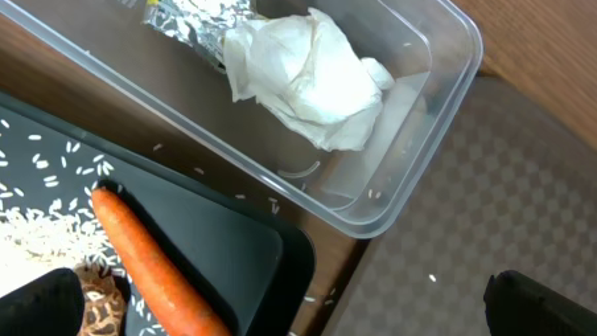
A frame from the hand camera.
point (315, 132) range from camera - 27 cm.
lens-to-point (313, 203) distance - 21 cm.
point (369, 225) depth (from camera) - 21 cm.
